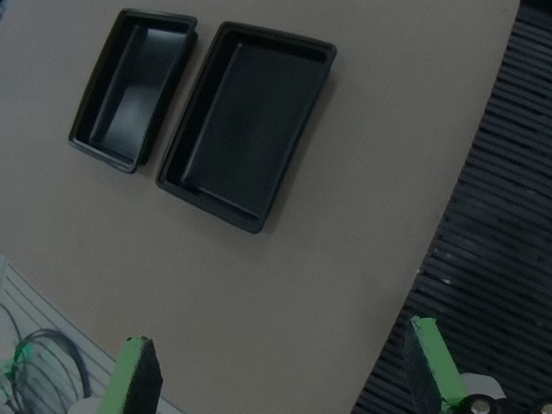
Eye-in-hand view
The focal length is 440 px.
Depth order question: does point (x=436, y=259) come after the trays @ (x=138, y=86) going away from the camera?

no

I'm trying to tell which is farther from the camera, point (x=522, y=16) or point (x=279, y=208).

point (x=279, y=208)

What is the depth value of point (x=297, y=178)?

41.9 cm

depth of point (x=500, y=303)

31.2 cm

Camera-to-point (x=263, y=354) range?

41.4 cm

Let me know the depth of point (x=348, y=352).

37.9 cm

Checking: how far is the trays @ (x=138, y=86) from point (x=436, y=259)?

40.2 cm

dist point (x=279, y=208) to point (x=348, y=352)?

15.0 cm

